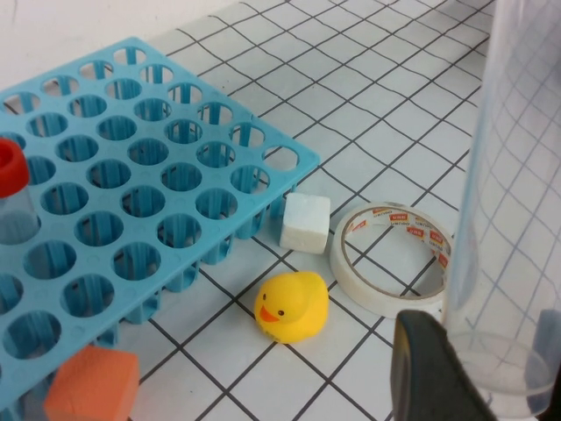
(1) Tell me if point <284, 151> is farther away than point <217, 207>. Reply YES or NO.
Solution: YES
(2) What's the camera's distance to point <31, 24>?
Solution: 398 mm
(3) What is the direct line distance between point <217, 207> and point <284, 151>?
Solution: 111 mm
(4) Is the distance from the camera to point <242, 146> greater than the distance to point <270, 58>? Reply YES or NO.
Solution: NO
